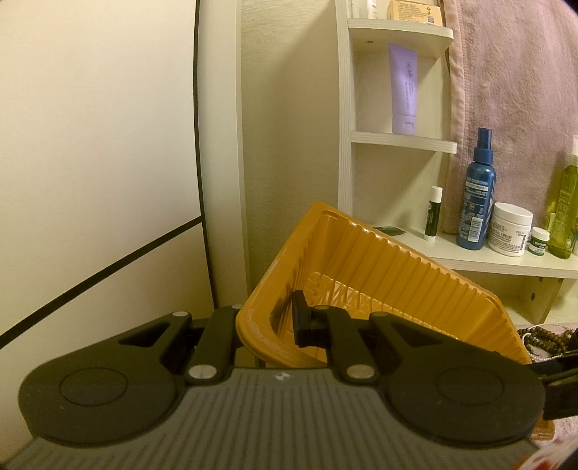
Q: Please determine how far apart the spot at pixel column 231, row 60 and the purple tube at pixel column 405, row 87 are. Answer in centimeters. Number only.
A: 22.6
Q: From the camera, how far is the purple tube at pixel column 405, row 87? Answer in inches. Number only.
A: 9.7
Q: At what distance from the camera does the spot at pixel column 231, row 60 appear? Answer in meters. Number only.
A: 0.309
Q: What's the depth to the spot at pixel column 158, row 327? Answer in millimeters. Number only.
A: 82
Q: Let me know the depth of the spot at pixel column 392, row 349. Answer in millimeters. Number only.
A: 70
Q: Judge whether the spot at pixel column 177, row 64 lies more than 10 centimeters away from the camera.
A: yes
